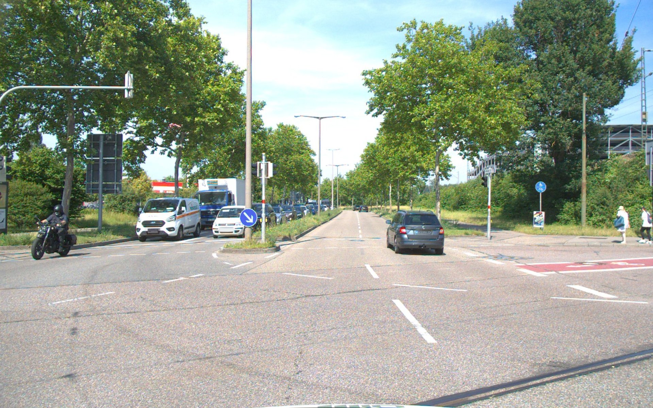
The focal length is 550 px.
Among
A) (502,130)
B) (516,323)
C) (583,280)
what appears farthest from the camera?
(502,130)

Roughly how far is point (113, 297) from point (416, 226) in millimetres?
10607

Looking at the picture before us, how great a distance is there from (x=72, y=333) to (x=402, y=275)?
7.69 meters

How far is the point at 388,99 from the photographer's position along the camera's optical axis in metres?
33.5

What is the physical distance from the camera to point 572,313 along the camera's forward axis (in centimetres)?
814

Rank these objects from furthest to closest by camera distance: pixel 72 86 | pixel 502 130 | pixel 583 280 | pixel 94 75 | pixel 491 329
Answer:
pixel 502 130, pixel 94 75, pixel 72 86, pixel 583 280, pixel 491 329

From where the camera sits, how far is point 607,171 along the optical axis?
130 feet

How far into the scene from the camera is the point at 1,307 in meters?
8.54

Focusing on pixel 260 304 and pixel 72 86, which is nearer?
pixel 260 304

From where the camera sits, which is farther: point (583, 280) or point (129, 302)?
point (583, 280)

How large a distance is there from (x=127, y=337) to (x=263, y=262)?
8.94 m

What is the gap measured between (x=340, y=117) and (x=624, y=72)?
26.2m

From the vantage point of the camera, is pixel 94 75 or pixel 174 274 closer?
pixel 174 274

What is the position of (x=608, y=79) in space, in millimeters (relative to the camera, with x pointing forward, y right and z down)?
(37139, 18747, -7832)

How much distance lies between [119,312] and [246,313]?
6.30 feet

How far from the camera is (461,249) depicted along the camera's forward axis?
21674 mm

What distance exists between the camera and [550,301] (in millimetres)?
9243

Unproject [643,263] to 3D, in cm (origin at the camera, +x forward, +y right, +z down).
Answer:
(1577, 896, 173)

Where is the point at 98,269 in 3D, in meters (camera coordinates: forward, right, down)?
(13.67, -5.82, 1.63)

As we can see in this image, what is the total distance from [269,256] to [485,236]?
16464 mm

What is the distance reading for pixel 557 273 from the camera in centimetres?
1305

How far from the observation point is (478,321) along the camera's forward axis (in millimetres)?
7455

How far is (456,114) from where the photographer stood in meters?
30.8
